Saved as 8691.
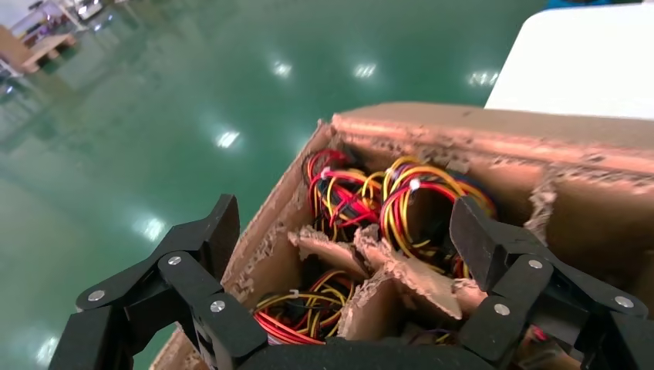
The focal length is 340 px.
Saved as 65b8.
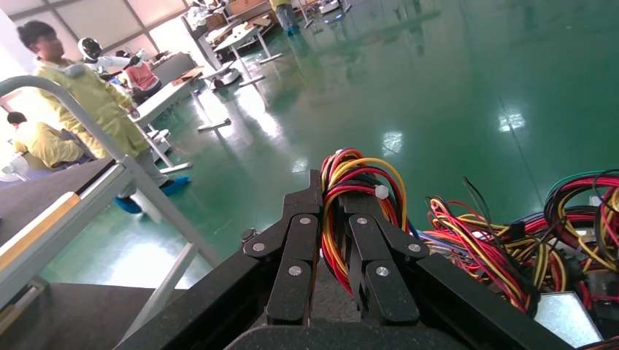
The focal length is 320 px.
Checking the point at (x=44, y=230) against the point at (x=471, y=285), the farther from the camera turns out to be the point at (x=44, y=230).
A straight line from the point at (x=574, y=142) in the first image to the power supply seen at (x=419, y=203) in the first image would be 10.1 centimetres long.
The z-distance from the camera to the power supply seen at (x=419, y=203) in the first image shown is 22.6 centimetres.
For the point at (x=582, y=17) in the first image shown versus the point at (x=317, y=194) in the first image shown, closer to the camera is the point at (x=317, y=194) in the first image shown.
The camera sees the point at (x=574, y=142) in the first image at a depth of 20.6 centimetres.
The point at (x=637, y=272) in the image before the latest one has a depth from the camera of 23.4 centimetres.
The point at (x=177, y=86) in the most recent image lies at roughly 364.6 centimetres from the camera.
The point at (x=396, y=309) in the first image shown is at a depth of 23.7 centimetres.
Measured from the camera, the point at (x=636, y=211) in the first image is 19.8 centimetres away.
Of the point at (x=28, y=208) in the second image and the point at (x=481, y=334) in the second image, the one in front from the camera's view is the point at (x=481, y=334) in the second image.
